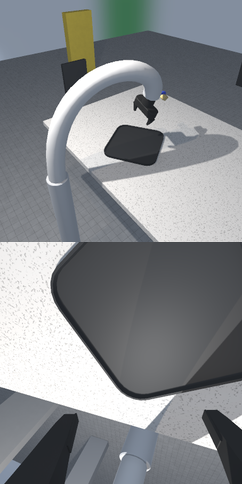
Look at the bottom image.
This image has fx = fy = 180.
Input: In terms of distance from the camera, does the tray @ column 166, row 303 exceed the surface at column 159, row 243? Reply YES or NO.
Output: YES
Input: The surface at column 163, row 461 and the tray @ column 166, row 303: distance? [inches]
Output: around 88.1 inches
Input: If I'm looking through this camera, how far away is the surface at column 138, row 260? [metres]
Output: around 0.218 metres
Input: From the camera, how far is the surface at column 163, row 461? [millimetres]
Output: around 2043 millimetres
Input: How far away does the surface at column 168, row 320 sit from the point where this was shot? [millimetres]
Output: around 245 millimetres
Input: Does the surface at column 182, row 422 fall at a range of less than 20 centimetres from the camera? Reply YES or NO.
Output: NO
